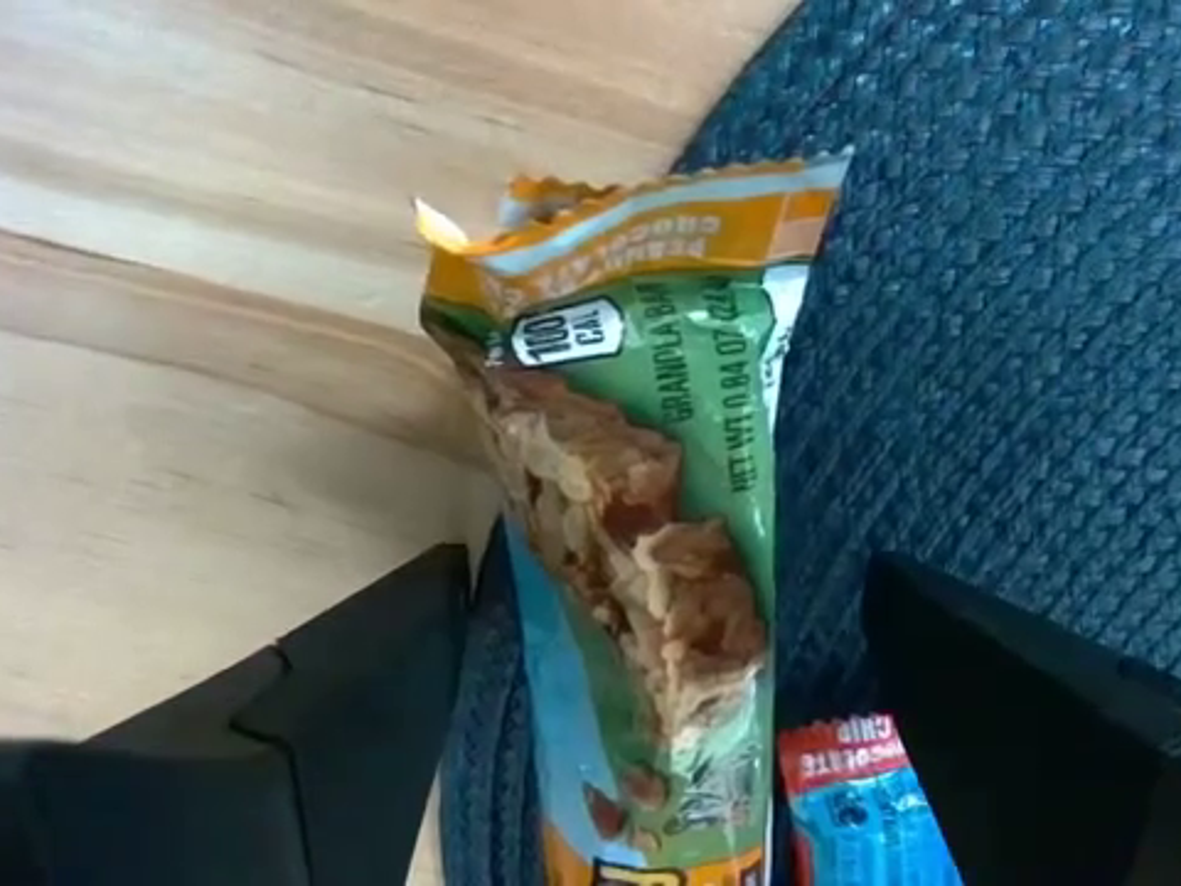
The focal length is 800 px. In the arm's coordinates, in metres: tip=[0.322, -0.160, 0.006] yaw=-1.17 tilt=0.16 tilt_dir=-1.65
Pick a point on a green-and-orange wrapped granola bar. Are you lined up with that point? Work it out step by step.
Green-and-orange wrapped granola bar: at (643, 468)
Spot straight below the gripper: (682, 588)
Error right in the picture ~ -0.009 m
Error up in the picture ~ 0.028 m
Picture right, in the arm's axes = (cos(yaw), sin(yaw)) = (cos(-1.17), sin(-1.17)) = (0.390, -0.921)
Picture up, in the arm's axes = (-sin(yaw), cos(yaw)) = (0.921, 0.390)
Move = error right * picture right + error up * picture up = -0.009 * (0.390, -0.921) + 0.028 * (0.921, 0.390) = (0.022, 0.019) m
New position = tip + move = (0.322, -0.160) + (0.022, 0.019) = (0.344, -0.141) m
Length of the move = sqrt(0.022**2 + 0.019**2) = 0.029 m
Lined up (within 0.02 m)? 0.029 >= 0.02, so no
